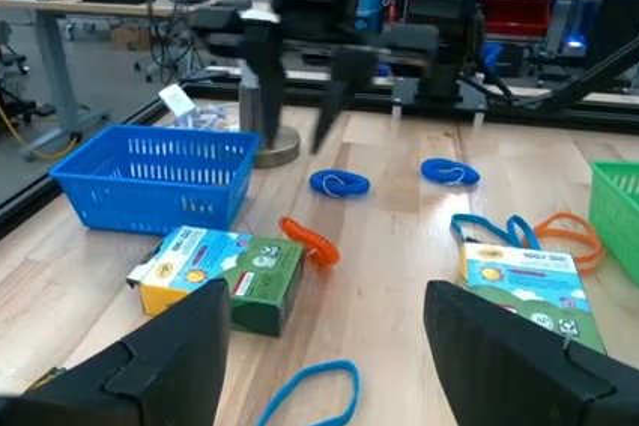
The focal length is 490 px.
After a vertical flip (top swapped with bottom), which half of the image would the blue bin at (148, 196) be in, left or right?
left
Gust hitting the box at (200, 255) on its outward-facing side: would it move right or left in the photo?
right
